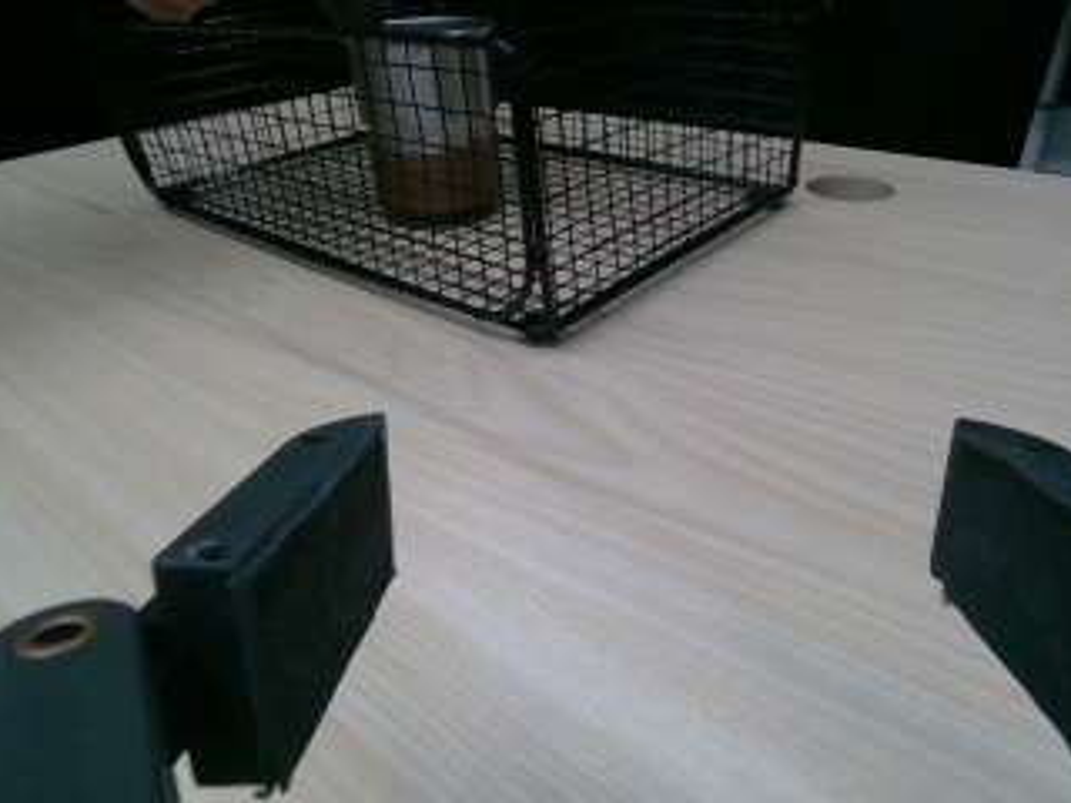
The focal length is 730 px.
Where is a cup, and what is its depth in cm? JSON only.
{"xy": [416, 112], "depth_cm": 34.6}
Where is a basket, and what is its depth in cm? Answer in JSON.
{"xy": [704, 158], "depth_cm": 46.8}
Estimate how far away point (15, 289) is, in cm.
34.4
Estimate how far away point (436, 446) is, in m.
0.228
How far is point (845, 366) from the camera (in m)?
0.256
